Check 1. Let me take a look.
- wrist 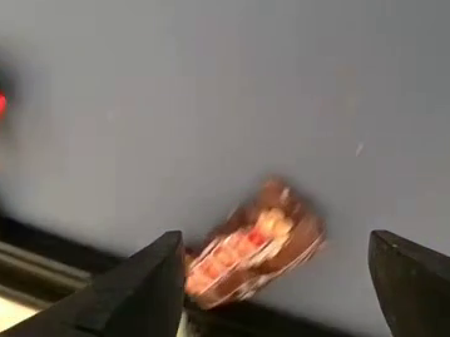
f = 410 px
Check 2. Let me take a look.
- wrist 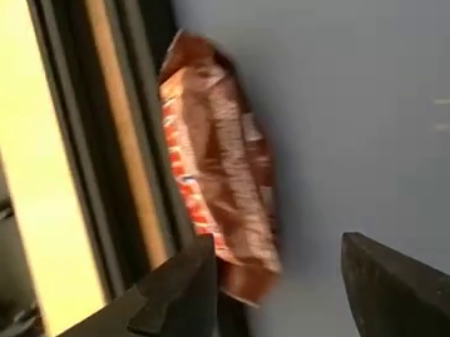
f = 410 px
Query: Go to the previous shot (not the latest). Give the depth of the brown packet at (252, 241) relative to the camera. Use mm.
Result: 187mm.
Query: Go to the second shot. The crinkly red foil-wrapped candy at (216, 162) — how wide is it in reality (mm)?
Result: 35mm.
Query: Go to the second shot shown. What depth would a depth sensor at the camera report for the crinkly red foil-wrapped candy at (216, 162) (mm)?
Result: 135mm.
